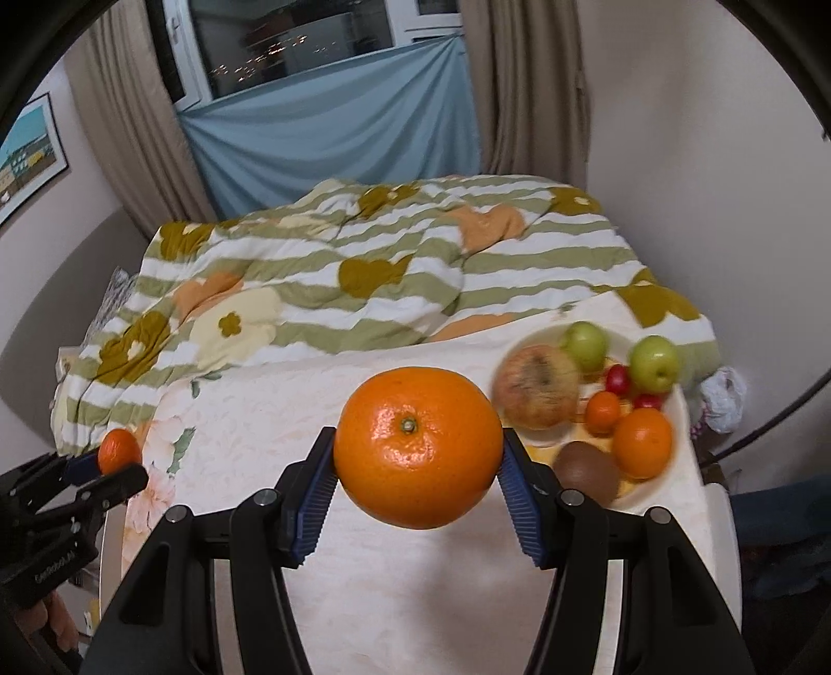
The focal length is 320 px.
Teleop here, how wide is the large glossy orange at (419, 434) so I can set the jaws? -> Approx. 5.3 centimeters.
The large glossy orange at (419, 434) vs the big orange at (642, 441), which is nearer the lens? -> The large glossy orange.
What is the distance between the big orange at (642, 441) and the kiwi at (581, 467), measured point to point? -> Approx. 5.7 centimeters.
